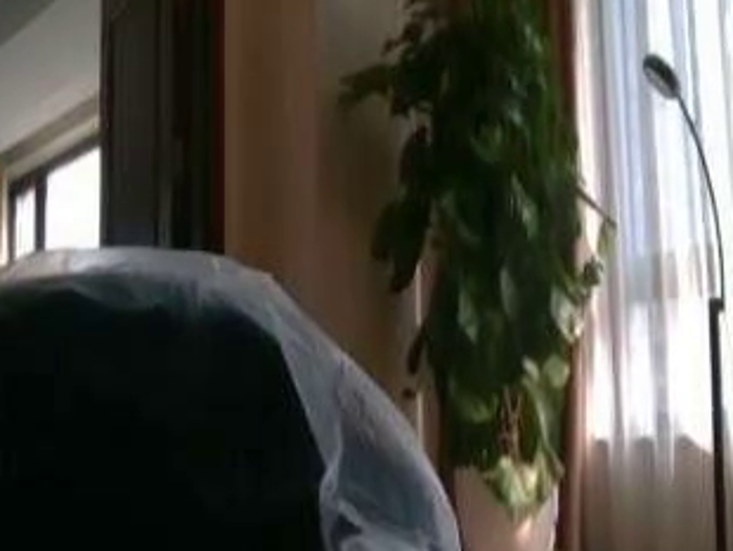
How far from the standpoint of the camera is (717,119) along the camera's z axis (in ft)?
8.688

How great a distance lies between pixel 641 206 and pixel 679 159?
6.96 inches

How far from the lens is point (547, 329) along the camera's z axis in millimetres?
2208

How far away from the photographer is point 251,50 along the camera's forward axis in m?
2.714

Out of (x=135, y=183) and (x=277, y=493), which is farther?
(x=135, y=183)

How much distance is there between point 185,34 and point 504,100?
1.187 m

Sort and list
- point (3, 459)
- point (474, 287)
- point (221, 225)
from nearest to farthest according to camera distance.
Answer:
point (3, 459) < point (474, 287) < point (221, 225)

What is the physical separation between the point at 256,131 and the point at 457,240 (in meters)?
0.812

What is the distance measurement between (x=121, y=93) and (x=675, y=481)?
2.390 meters

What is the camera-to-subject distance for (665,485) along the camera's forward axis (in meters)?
2.601

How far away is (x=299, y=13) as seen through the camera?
8.533 feet

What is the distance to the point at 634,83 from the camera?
286.5 cm

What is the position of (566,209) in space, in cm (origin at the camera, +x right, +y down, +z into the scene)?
(61.0, -14.8, 234.8)

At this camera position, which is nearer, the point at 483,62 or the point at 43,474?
the point at 43,474

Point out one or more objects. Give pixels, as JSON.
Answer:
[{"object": "bin", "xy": [22, 526]}]

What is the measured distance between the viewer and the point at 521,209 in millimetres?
2247

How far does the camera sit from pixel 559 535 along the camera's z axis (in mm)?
2675

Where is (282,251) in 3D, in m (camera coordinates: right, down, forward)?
(-0.274, -0.053, 2.524)
